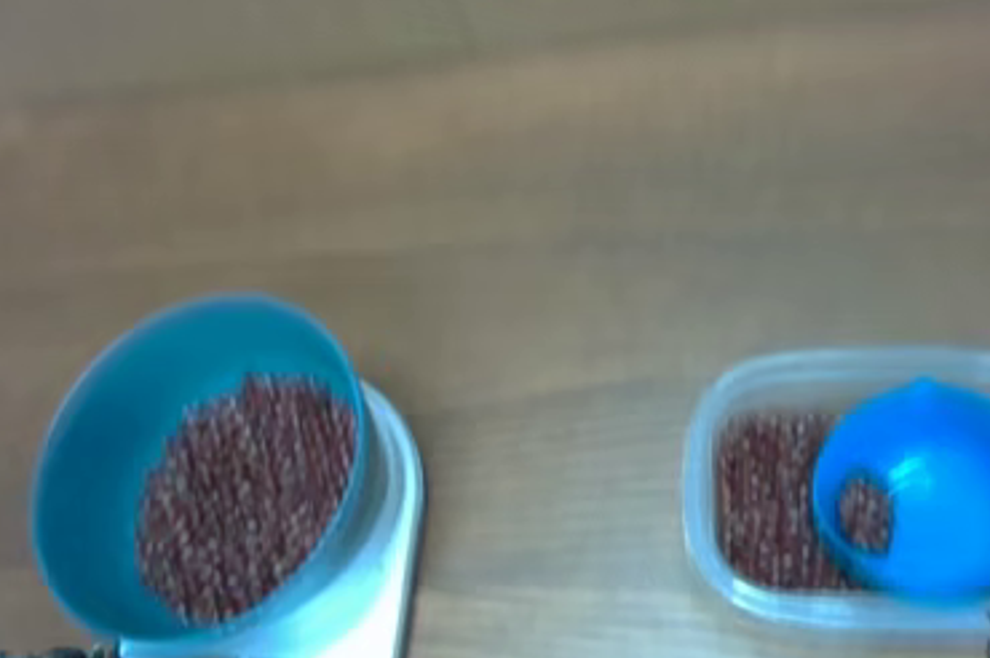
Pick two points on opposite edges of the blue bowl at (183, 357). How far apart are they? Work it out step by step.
Actual size ~ 16.5 cm
Opposite edges: (200, 300), (200, 640)
Apparent size = 640 - 300 = 340 px
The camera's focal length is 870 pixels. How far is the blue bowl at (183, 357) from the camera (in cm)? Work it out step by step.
Depth = focal length * actual size / apparent size = 870 * 16.5 / 340 = 42.2 cm
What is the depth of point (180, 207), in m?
0.608
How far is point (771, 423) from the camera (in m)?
0.412
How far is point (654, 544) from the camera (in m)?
0.441
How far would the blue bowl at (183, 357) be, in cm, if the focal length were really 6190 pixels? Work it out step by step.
Depth = focal length * actual size / apparent size = 6190 * 16.5 / 340 = 300.4 cm
